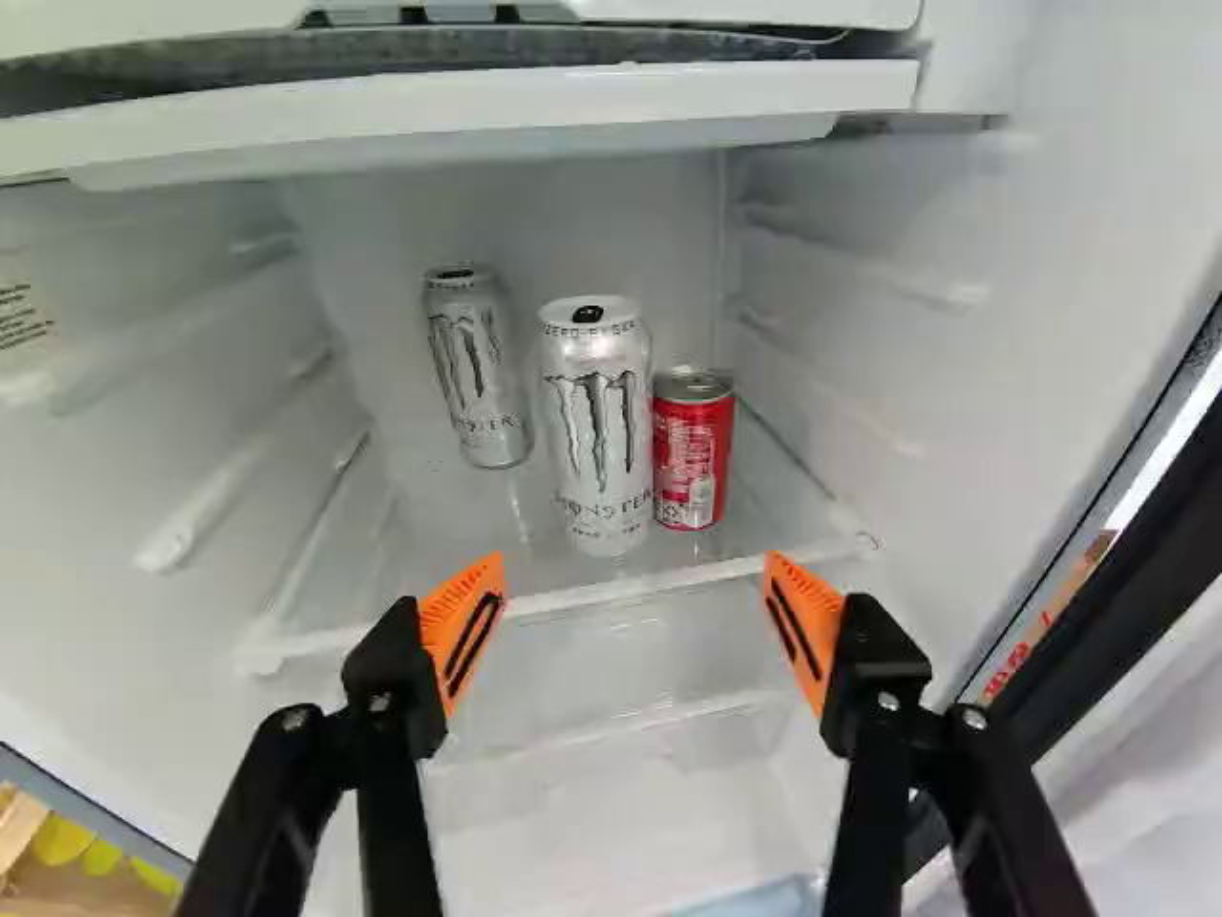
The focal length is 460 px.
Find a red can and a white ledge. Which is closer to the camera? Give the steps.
Red can: at (692, 447), depth ≈ 28.6 cm
White ledge: at (480, 104), depth ≈ 14.9 cm
Compare the depths: 14.9 < 28.6
Closer: white ledge
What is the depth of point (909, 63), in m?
0.165
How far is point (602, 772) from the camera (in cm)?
53.1
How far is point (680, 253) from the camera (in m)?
0.433
